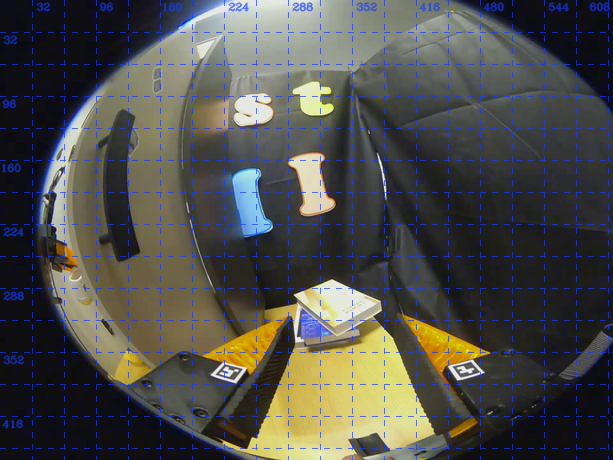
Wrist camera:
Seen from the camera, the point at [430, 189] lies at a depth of 57.4 centimetres.
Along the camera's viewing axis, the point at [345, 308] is 50.1 centimetres out.
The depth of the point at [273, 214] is 80.2 centimetres.
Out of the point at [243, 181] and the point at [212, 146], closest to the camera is the point at [212, 146].
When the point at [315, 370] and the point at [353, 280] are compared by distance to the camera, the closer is the point at [315, 370].
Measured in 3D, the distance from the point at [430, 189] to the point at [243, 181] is 66.9 centimetres.
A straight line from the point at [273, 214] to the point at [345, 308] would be 48.7 centimetres long.
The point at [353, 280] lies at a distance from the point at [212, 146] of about 84.4 centimetres.
